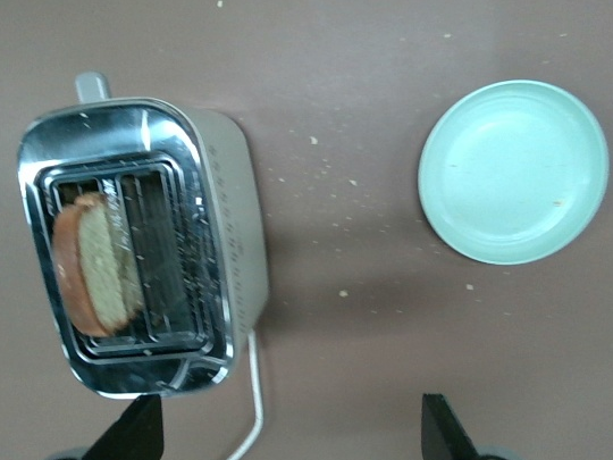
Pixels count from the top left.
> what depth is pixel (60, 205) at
Seen from the camera, pixel (60, 205) lies at a depth of 35.2 centimetres.
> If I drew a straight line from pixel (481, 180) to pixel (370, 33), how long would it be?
Pixel (481, 180) and pixel (370, 33) sit about 20.2 centimetres from each other.
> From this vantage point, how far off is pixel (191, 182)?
Pixel (191, 182) has a depth from the camera of 33.9 centimetres.
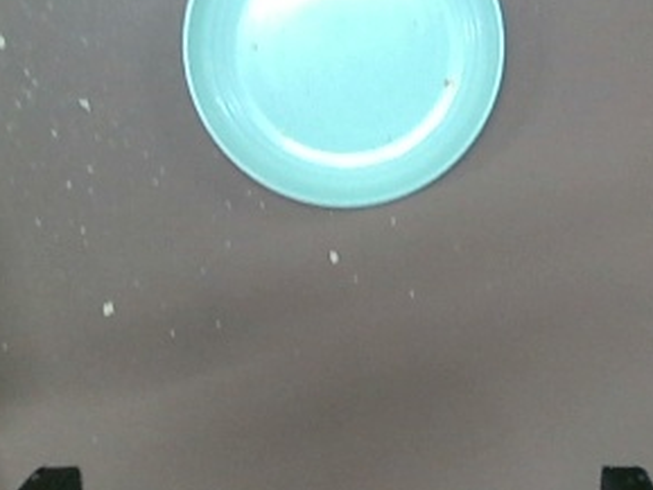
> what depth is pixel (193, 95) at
Seen from the camera, pixel (193, 95) lies at a depth of 54.1 centimetres.
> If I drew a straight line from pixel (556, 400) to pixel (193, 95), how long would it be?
Pixel (556, 400) and pixel (193, 95) sit about 32.0 centimetres from each other.
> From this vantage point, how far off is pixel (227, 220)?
Pixel (227, 220) has a depth from the camera of 58.2 centimetres.
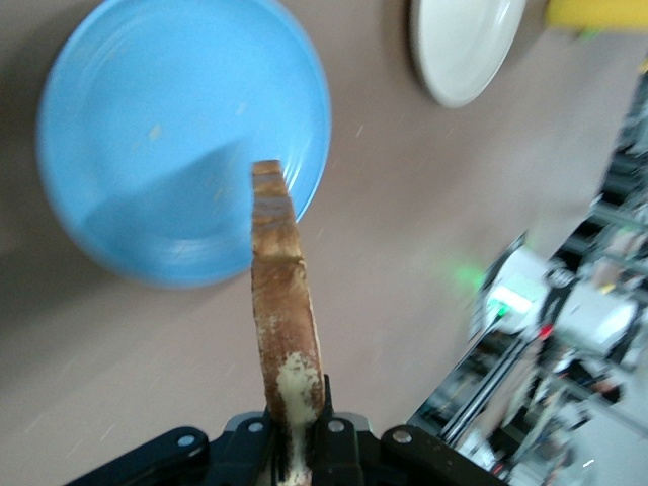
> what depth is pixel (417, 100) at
Seen from the camera, pixel (417, 100) lies at a depth of 43.8 centimetres.
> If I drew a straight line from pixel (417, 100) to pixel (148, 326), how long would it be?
Pixel (417, 100) and pixel (148, 326) sit about 35.8 centimetres from each other.
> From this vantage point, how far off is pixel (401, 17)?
Pixel (401, 17) has a depth from the camera of 36.9 centimetres.
